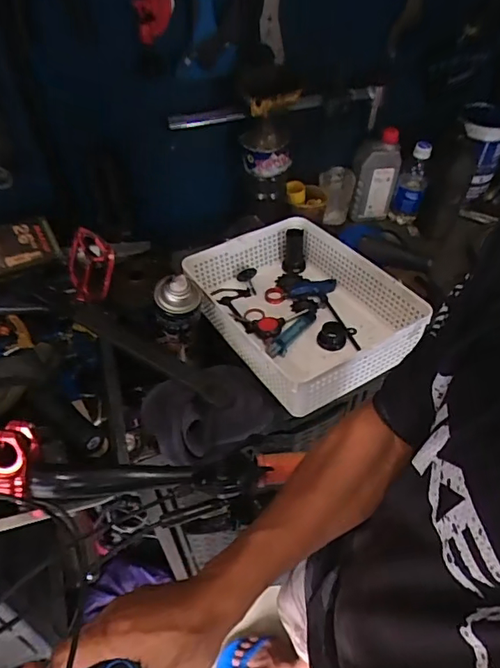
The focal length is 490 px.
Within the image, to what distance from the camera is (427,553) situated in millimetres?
285

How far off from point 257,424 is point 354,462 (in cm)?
25.2

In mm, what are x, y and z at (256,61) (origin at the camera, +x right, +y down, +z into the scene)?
(10, -401, 720)

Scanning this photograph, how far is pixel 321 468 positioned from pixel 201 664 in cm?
17.4

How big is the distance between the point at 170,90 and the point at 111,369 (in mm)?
431

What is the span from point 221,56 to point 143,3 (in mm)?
116

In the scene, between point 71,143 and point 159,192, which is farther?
point 159,192

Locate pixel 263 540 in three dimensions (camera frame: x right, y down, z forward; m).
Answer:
(0.011, 0.172, 0.408)

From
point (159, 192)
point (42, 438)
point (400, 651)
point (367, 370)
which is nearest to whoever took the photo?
point (400, 651)

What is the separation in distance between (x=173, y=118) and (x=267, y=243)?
10.02 inches

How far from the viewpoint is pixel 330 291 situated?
0.84 metres

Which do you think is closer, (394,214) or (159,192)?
(159,192)

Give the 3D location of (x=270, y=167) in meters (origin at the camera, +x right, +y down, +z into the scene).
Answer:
(0.033, -0.271, 0.799)

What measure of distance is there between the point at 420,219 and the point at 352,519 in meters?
0.73

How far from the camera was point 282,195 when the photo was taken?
0.88m

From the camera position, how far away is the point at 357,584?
0.39 meters

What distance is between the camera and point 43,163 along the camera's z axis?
2.453 ft

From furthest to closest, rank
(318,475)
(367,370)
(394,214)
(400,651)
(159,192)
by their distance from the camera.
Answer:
(394,214) → (159,192) → (367,370) → (318,475) → (400,651)

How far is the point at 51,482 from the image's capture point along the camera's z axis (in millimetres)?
499

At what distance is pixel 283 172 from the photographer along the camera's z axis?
0.83 metres

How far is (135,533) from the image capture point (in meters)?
1.28

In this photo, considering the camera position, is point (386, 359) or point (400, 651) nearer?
point (400, 651)

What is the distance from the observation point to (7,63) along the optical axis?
0.64 meters
